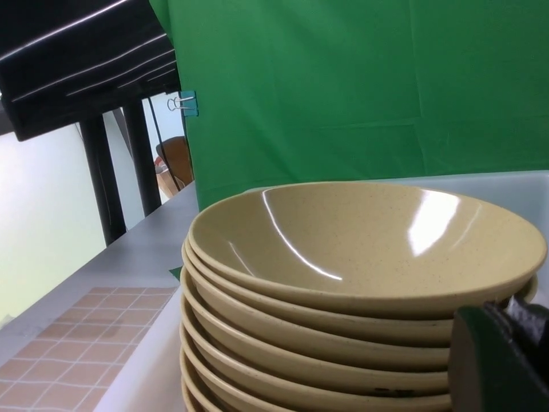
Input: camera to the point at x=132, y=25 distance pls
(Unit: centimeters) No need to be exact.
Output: approximately 90 cm
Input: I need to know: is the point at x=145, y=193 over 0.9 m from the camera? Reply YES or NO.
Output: YES
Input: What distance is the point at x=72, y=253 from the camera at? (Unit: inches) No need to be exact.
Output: approximately 66 in
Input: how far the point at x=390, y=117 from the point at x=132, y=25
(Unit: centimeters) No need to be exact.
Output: approximately 49 cm
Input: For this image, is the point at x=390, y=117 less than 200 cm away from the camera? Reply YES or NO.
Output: YES
